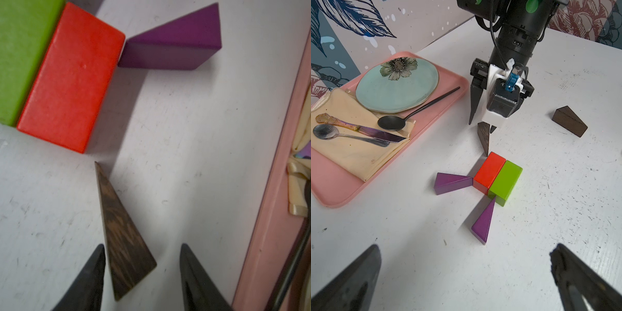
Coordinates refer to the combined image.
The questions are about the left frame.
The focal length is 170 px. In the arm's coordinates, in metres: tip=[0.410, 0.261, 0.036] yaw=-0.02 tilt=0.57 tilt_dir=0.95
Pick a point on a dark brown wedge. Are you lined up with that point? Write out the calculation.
Dark brown wedge: pixel (121, 236)
Where the gripper would land: (144, 253)
Offset right in the image ≈ -0.014 m
Offset up in the image ≈ 0.013 m
Image right, in the arm's axes = (cos(yaw), sin(yaw)) = (cos(-0.02), sin(-0.02)) = (1.000, -0.020)
Image up, in the arm's axes = (-sin(yaw), cos(yaw)) = (0.020, 1.000)
Move = offset right × image right + offset up × image up = -0.014 × (1.000, -0.020) + 0.013 × (0.020, 1.000) = (-0.014, 0.013) m
Goal = tip + move = (0.410, 0.261) + (-0.014, 0.013) = (0.396, 0.274) m
Length of the move = √((-0.014)² + 0.013²) = 0.019 m
Lined up (within 0.02 m)? 0.019 < 0.02, so yes
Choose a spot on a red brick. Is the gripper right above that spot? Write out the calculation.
Red brick: pixel (71, 78)
Where the gripper would land: (144, 253)
Offset right in the image ≈ -0.038 m
Offset up in the image ≈ 0.082 m
Image right, in the arm's axes = (cos(yaw), sin(yaw)) = (cos(-0.02), sin(-0.02)) = (1.000, -0.020)
Image up, in the arm's axes = (-sin(yaw), cos(yaw)) = (0.020, 1.000)
Move = offset right × image right + offset up × image up = -0.038 × (1.000, -0.020) + 0.082 × (0.020, 1.000) = (-0.036, 0.083) m
Goal = tip + move = (0.410, 0.261) + (-0.036, 0.083) = (0.374, 0.344) m
Length of the move = √((-0.036)² + 0.083²) = 0.090 m
Lined up (within 0.02 m)? 0.090 ≥ 0.02, so no
